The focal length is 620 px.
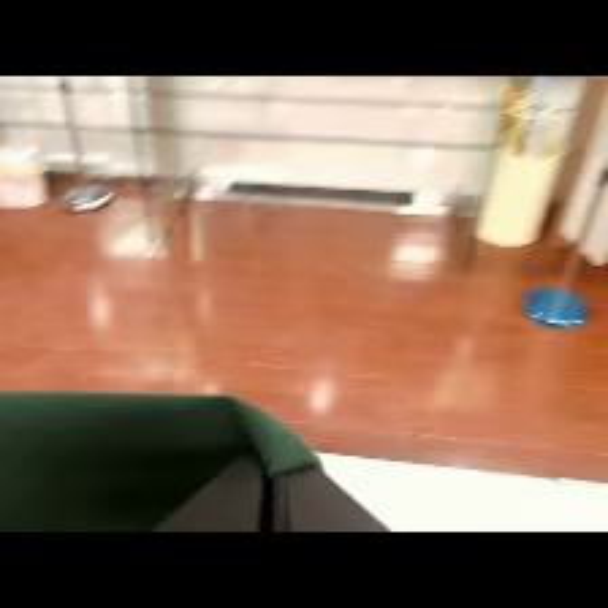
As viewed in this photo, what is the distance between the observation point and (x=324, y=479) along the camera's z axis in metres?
0.16

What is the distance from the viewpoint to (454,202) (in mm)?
1258

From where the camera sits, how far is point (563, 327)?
0.94m

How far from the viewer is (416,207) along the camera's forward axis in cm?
126.6

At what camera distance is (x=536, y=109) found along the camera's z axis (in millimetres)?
989

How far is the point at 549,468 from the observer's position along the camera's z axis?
74.4 cm

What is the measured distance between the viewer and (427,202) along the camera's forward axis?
4.151 ft
